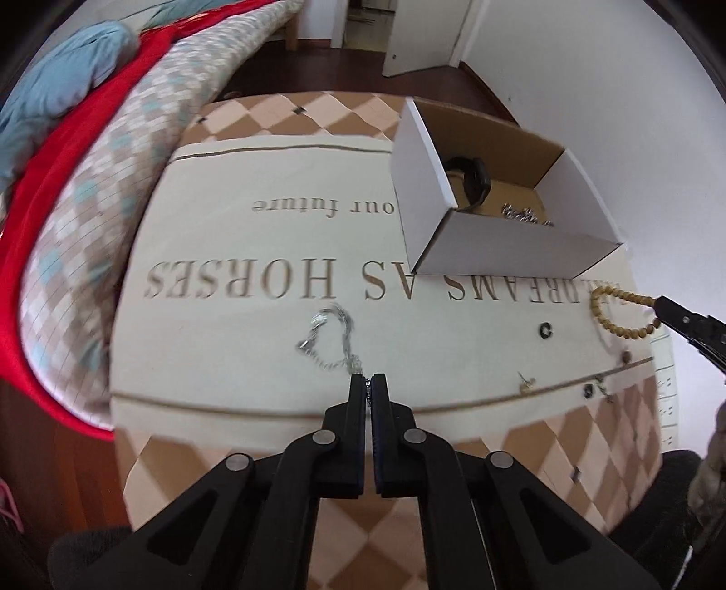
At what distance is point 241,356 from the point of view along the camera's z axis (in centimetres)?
15.8

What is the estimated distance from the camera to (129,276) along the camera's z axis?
162mm

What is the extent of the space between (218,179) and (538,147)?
12.08 inches

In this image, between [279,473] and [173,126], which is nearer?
[279,473]

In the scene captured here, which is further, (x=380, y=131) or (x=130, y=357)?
(x=380, y=131)

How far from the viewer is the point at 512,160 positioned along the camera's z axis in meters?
0.225

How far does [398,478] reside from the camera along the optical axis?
6.6 cm

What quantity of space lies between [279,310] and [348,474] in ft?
0.409

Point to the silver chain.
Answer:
(331, 338)

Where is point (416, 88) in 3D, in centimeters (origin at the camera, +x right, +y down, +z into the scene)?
(28.0, -120.7, 115.9)

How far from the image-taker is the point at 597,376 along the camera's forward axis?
0.627 feet

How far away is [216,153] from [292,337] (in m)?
0.204

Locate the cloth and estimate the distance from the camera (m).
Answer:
(253, 282), 0.176 m

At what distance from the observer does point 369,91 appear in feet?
3.512

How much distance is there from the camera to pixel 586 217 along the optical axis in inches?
7.59

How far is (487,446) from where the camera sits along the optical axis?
0.159 m

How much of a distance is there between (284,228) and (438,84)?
1728 millimetres

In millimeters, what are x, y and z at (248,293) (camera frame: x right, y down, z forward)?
(-77, -10, 173)

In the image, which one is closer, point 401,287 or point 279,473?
point 279,473
